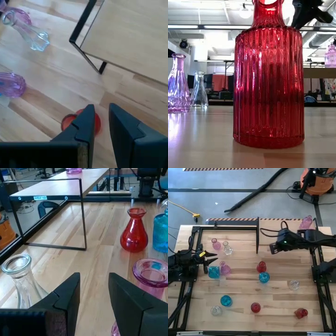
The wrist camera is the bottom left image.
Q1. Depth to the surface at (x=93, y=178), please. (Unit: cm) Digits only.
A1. 47.0

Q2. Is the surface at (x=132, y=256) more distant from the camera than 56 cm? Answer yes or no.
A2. no

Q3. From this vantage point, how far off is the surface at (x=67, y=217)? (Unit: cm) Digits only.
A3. 62.0

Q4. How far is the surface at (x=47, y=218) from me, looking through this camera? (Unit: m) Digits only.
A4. 0.604

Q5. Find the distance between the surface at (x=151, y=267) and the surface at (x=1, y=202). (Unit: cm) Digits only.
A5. 401.5

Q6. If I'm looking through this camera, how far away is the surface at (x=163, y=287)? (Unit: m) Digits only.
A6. 0.116

